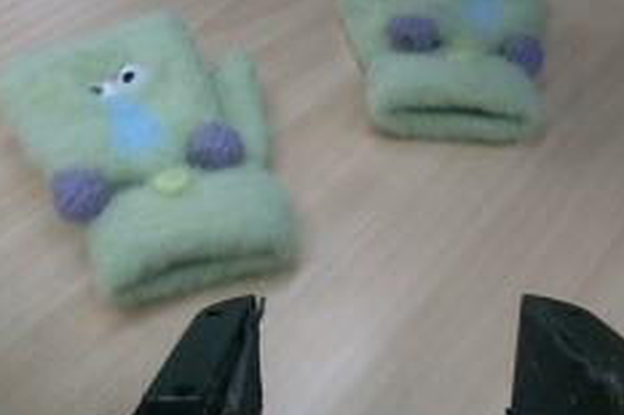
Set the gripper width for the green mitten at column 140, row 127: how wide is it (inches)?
~2.9 inches
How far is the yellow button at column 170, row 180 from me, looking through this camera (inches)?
~6.8 inches
